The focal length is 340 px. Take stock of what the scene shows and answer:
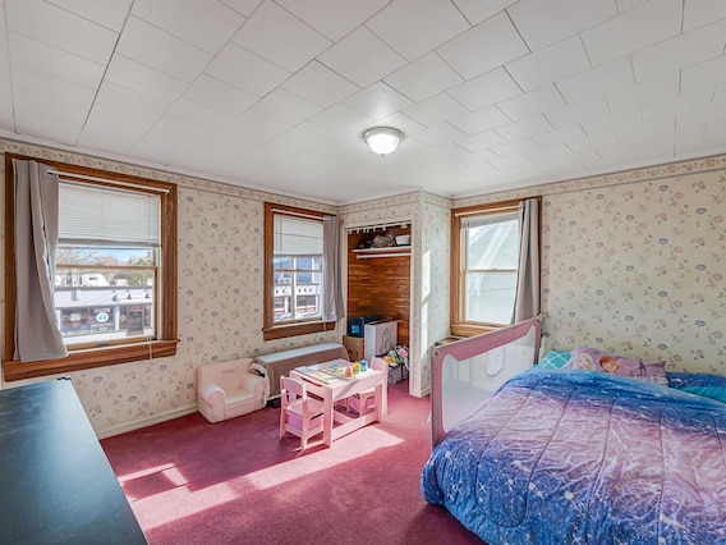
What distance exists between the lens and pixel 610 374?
8.78 ft

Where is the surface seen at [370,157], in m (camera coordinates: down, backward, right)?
(-1.00, -2.95, 0.07)

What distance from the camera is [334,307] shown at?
4.78 metres

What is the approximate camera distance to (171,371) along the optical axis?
347 centimetres

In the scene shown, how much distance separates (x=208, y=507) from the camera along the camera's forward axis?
2161mm

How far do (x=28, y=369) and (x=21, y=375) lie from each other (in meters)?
0.06

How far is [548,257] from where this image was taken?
3.60 meters

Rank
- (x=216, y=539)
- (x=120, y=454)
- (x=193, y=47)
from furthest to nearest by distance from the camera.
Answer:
(x=120, y=454), (x=216, y=539), (x=193, y=47)

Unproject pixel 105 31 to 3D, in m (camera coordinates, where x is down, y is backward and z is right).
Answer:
(-1.02, -1.47, -1.08)

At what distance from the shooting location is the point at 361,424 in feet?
10.6

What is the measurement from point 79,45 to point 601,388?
12.1 ft

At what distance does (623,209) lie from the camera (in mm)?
3131

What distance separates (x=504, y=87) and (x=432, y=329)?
291 centimetres

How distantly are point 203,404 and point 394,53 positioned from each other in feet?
11.5

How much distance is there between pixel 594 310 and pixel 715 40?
2.48 metres

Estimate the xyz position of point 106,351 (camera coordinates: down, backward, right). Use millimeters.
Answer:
(691, -3066, -2241)

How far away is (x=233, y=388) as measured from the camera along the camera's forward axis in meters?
3.80

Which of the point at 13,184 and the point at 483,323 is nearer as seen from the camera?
the point at 13,184

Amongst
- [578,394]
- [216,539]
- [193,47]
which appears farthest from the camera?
[578,394]

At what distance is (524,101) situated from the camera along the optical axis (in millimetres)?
1929

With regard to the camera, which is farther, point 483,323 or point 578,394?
point 483,323

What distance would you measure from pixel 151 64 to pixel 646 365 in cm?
400

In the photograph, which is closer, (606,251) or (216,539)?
(216,539)
